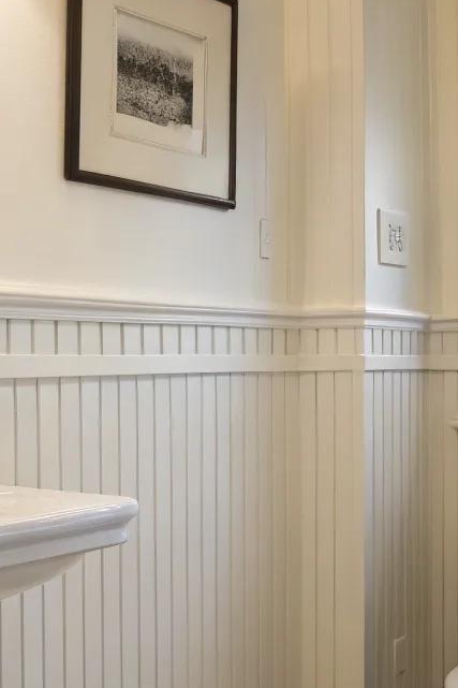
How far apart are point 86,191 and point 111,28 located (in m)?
0.34

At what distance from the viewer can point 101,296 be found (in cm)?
199

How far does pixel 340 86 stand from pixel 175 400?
2.94ft

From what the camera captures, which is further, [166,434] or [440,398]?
[440,398]

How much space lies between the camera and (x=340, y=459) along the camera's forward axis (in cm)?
250

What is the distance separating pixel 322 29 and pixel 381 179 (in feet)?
1.30

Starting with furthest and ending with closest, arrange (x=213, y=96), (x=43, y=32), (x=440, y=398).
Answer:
(x=440, y=398) → (x=213, y=96) → (x=43, y=32)

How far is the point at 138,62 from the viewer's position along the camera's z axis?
6.92ft

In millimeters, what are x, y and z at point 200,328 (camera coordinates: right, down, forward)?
(-66, -34, 2265)

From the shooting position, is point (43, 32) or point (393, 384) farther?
point (393, 384)

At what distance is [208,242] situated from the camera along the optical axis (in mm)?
2315

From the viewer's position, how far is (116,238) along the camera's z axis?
2.07 metres

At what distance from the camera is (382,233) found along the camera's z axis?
8.34ft

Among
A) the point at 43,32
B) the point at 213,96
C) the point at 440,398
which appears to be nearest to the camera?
the point at 43,32

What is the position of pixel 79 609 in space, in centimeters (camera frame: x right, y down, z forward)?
(-29, 51, 194)

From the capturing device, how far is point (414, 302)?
2686mm

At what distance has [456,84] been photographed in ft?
9.06

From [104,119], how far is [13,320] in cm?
48

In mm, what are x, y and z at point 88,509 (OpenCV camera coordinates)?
(-188, 221, 1356)

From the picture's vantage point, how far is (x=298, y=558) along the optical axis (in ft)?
8.45

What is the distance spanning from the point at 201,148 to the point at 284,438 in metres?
0.75

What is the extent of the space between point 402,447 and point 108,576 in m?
0.94

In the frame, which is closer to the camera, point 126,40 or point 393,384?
point 126,40
